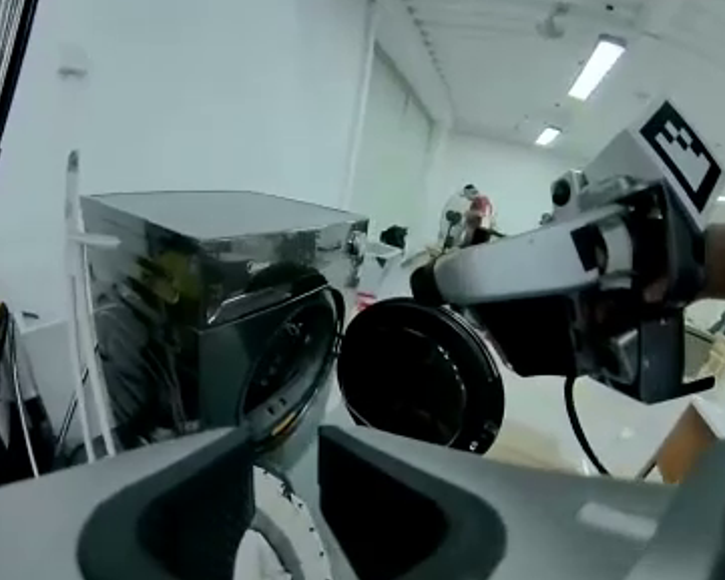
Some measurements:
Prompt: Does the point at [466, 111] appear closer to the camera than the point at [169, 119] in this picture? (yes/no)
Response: no

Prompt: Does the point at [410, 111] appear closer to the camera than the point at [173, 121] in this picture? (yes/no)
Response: no

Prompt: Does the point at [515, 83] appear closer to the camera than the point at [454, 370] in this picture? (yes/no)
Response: no

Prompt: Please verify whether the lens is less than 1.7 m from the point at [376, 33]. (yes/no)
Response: no

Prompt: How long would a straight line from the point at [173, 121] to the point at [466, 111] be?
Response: 5.31 m

